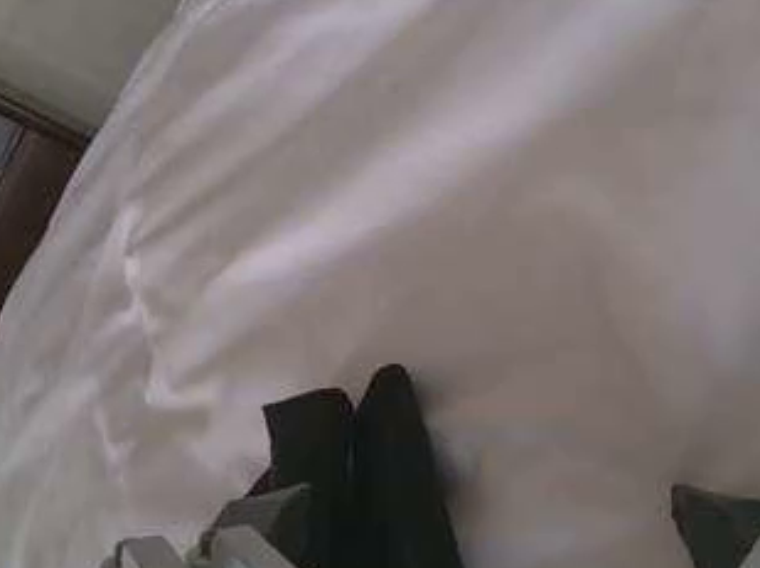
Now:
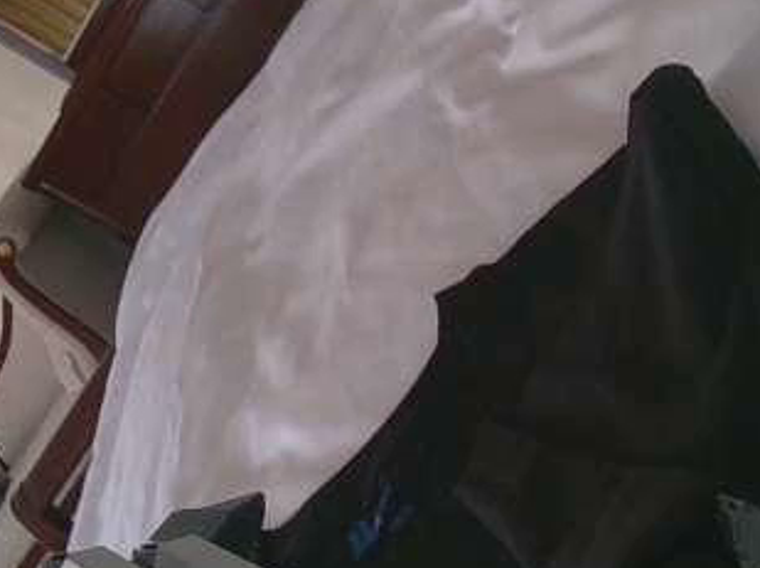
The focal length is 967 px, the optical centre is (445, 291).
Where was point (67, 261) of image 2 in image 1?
out of view
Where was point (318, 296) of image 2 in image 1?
out of view
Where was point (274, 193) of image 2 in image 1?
out of view
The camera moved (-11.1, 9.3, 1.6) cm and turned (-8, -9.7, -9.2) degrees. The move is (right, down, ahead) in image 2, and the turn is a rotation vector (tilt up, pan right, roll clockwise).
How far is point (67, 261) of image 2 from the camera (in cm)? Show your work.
In image 1: out of view, so can't triangulate
Depth by eye ≈ 297.0 cm
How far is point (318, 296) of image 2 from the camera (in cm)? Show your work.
In image 1: out of view, so can't triangulate
Depth by eye ≈ 62.5 cm
